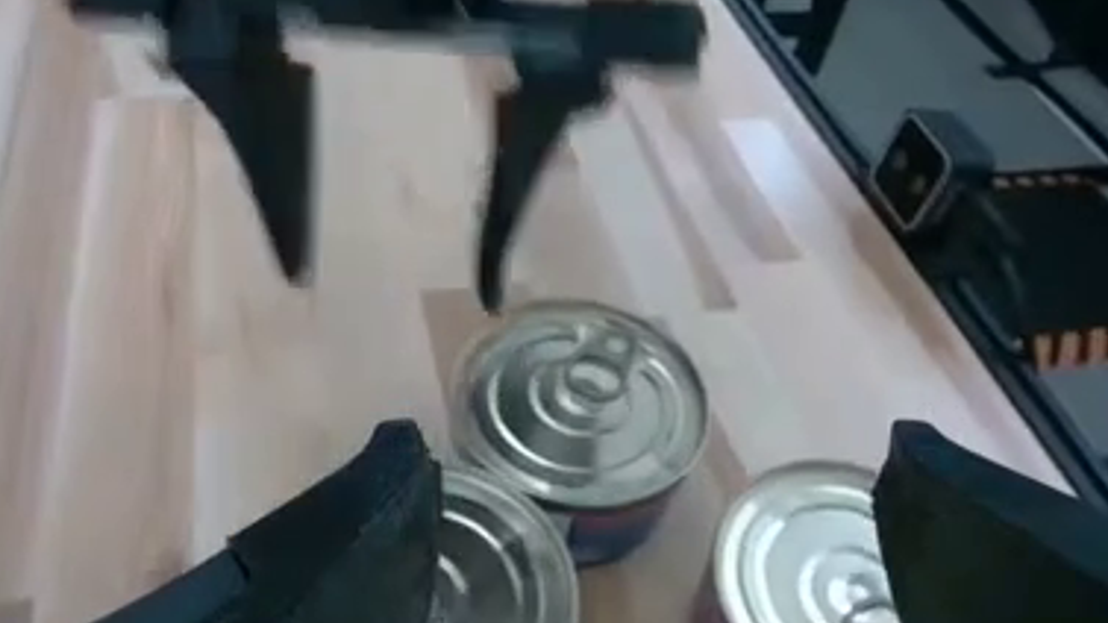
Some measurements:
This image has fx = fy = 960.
Would a 100 millimetres slot accommodate the gold tin at pixel (577,404) widthwise? Answer yes or no.
Yes.
what is distance of the gold tin at pixel (577,404) to the camera
In millimeters, please. Just the number.
312
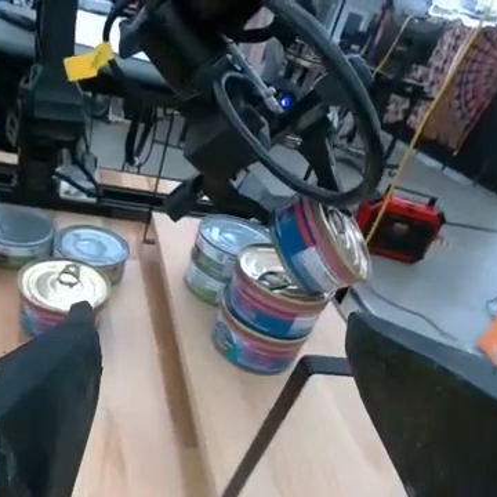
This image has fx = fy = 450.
Would a 29 millimetres slot accommodate the tin at pixel (320,246) widthwise? Answer yes or no.
No.
what is distance of the tin at pixel (320,246) to the camera
In millimeters, please. Just the number.
305
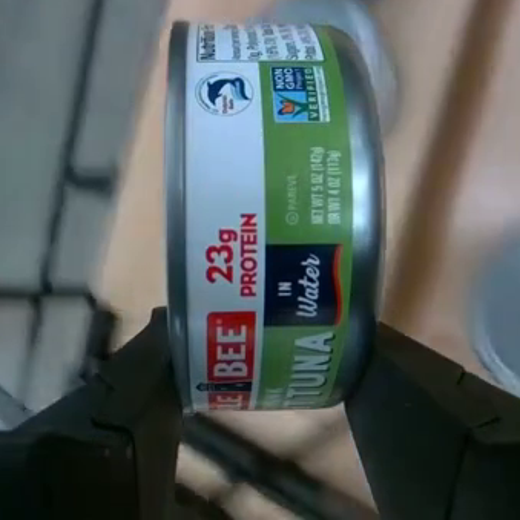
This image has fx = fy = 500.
Would a 43 millimetres slot accommodate the green-labelled tuna tin at pixel (278,215) widthwise? Answer yes or no.
Yes.
what is distance of the green-labelled tuna tin at pixel (278,215) to the camera
In millimeters, please. Just the number.
72
